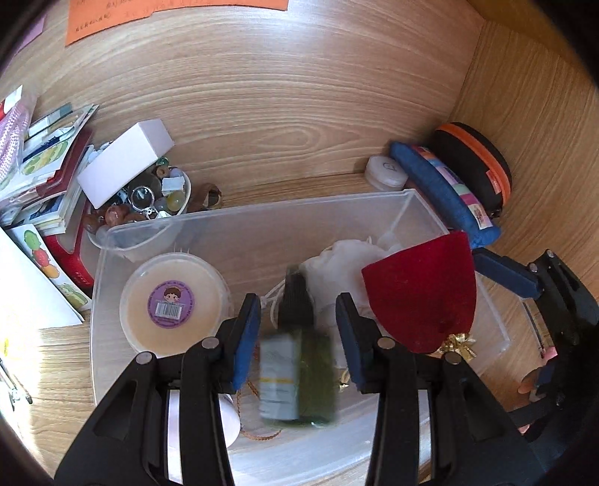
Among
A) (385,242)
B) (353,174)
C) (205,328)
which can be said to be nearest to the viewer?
(205,328)

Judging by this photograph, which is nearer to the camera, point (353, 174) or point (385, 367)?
point (385, 367)

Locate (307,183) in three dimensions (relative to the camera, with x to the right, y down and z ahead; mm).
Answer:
(10, -81, 292)

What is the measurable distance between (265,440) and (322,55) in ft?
1.12

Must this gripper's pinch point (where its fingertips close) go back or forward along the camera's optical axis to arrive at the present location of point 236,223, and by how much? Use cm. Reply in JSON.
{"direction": "forward", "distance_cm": 2.6}

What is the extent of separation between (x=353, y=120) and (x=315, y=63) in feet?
0.34

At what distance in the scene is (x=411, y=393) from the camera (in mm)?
49

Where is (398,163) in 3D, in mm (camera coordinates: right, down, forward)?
(144, -119, 300)

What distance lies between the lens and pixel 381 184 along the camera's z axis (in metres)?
0.30

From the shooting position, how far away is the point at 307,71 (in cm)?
18.4

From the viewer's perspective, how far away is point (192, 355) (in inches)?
2.56

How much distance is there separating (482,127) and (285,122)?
32.3cm

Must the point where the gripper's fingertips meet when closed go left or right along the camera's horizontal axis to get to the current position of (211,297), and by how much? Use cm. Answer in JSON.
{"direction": "left", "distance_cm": 4.7}

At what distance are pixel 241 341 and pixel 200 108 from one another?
0.19m

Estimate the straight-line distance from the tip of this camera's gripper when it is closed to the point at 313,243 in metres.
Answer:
0.07

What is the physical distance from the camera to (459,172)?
259 mm

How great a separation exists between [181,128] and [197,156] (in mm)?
35

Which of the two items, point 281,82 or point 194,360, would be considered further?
point 281,82

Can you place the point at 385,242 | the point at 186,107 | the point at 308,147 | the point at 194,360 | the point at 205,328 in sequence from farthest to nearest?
the point at 308,147, the point at 385,242, the point at 186,107, the point at 205,328, the point at 194,360

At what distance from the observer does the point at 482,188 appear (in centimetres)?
23.4

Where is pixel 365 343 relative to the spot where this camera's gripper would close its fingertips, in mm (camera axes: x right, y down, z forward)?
(23, 0, -56)

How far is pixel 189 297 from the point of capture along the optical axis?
0.372ft

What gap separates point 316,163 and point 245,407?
277 mm

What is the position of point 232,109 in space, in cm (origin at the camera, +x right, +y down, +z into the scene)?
(-6.3, -12.6, 18.0)

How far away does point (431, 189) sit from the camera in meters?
0.26

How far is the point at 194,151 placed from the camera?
0.619ft

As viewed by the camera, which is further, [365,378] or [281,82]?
[281,82]
